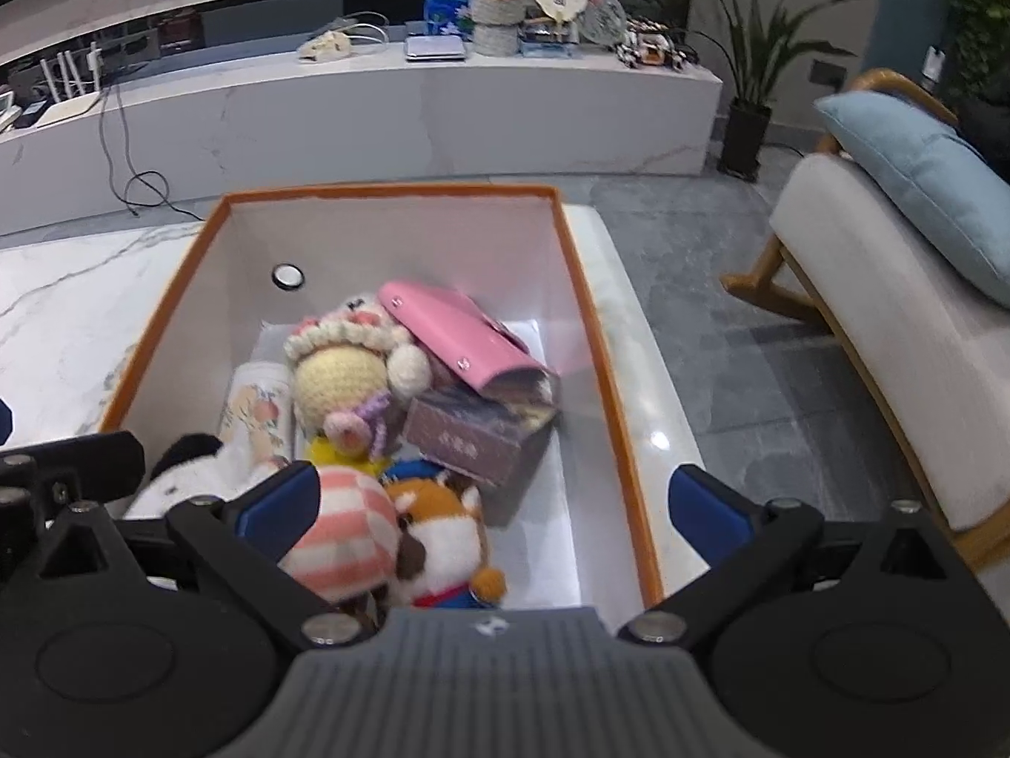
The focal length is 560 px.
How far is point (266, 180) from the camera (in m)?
1.295
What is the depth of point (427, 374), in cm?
30.4
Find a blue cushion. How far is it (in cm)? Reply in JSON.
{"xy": [943, 199], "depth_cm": 45.4}
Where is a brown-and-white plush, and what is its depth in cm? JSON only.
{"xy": [447, 534], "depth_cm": 21.8}
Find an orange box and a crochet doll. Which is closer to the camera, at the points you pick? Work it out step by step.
Orange box: pixel (387, 194), depth ≈ 32.6 cm
Crochet doll: pixel (343, 386), depth ≈ 27.8 cm
Depths: 27.8 < 32.6
Answer: crochet doll
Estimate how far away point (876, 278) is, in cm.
57.9
